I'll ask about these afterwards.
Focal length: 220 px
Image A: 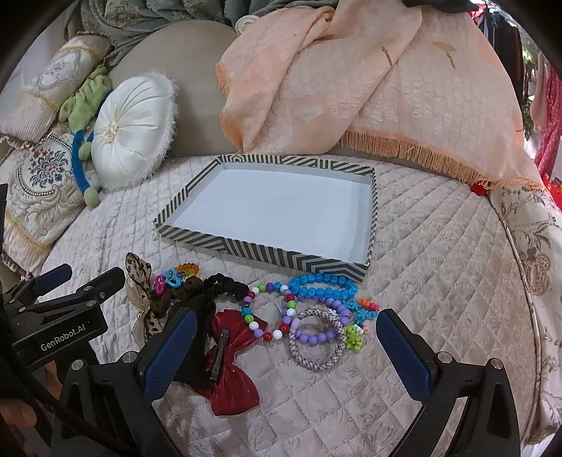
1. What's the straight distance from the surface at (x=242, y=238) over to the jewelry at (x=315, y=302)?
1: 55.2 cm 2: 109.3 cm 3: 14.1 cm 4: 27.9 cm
3
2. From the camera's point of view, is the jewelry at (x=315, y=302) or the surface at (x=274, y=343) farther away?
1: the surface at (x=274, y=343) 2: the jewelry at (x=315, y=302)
2
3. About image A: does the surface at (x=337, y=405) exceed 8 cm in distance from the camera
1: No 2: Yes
2
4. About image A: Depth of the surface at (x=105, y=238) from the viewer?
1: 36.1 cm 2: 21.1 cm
1
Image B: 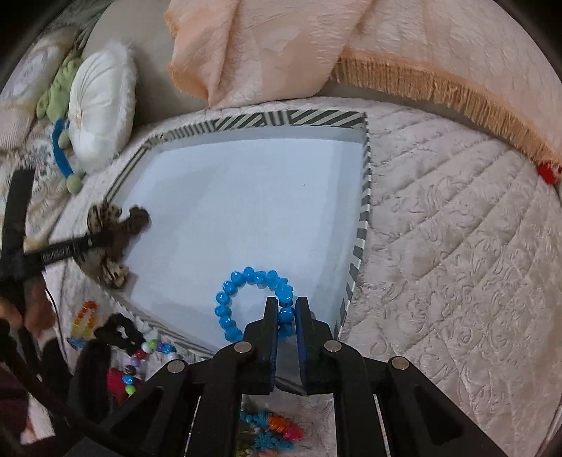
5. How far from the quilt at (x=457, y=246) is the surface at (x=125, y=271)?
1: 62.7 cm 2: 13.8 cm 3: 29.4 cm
3
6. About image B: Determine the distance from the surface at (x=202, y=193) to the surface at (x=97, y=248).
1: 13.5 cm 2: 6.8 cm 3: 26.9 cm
1
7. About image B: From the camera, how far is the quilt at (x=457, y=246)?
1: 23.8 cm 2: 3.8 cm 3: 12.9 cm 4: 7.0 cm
3
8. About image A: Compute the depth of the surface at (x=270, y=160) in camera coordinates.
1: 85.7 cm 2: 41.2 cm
2
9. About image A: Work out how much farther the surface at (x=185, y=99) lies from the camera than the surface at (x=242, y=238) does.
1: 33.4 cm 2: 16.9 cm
2
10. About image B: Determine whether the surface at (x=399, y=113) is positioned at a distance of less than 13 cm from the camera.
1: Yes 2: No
2
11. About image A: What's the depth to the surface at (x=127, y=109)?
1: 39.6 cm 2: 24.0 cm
1
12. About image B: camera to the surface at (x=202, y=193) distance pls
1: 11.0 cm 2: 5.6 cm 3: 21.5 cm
3
